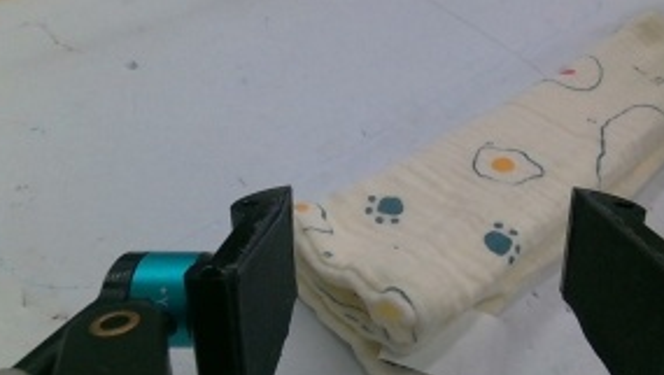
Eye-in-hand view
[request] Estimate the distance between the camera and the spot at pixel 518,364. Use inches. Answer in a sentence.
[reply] In this image, the depth of the spot at pixel 518,364 is roughly 7.0 in.
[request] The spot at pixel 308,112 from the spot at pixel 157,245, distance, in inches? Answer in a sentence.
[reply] Going straight from the spot at pixel 308,112 to the spot at pixel 157,245 covers 4.0 in.
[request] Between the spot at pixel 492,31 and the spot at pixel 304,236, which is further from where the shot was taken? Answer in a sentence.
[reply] Given the spot at pixel 304,236 and the spot at pixel 492,31, the farther one from the lens is the spot at pixel 492,31.
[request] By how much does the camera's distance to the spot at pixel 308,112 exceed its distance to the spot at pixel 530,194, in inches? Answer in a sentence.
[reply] The camera's distance to the spot at pixel 308,112 is greater than its distance to the spot at pixel 530,194 by 2.7 in.
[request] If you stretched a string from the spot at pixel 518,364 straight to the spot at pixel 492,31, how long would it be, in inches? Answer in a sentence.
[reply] The direct distance between the spot at pixel 518,364 and the spot at pixel 492,31 works out to 9.1 in.
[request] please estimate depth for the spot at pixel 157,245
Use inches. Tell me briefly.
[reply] The depth of the spot at pixel 157,245 is 8.0 in.
